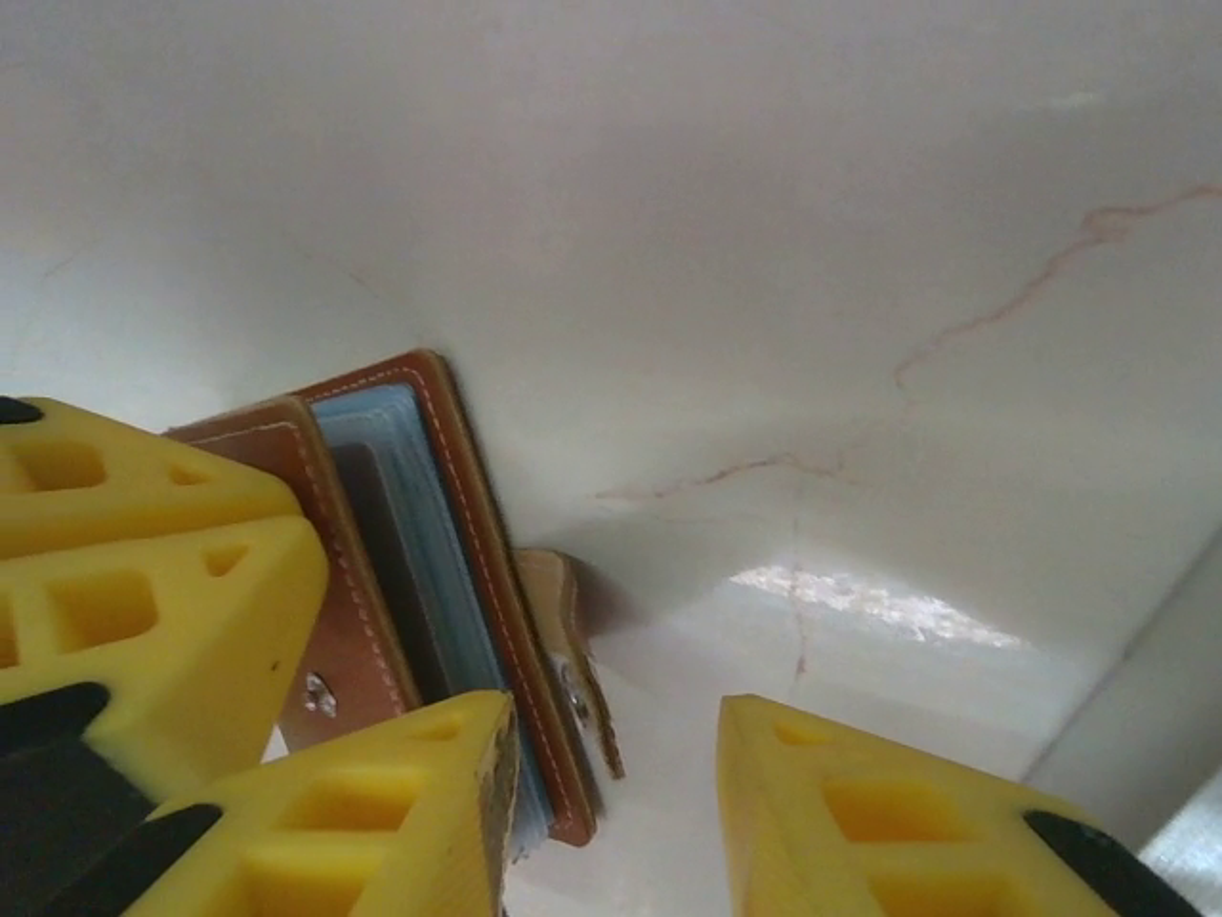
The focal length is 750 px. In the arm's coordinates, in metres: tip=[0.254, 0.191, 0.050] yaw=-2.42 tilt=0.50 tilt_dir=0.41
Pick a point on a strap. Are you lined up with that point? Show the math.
Strap: pixel (575, 660)
Where the gripper would land: (722, 597)
Offset right in the picture ≈ -0.026 m
Offset up in the picture ≈ -0.019 m
Picture right, in the arm's axes = (cos(yaw), sin(yaw)) = (cos(-2.42), sin(-2.42)) = (-0.751, -0.661)
Picture up, in the arm's axes = (-sin(yaw), cos(yaw)) = (0.661, -0.751)
Move = offset right × picture right + offset up × picture up = -0.026 × (-0.751, -0.661) + (-0.019) × (0.661, -0.751) = (0.007, 0.031) m
Target = tip + move = (0.254, 0.191) + (0.007, 0.031) = (0.261, 0.222) m
Distance to move = √(0.007² + 0.031²) = 0.032 m
Lined up (within 0.02 m)? 0.032 ≥ 0.02, so no
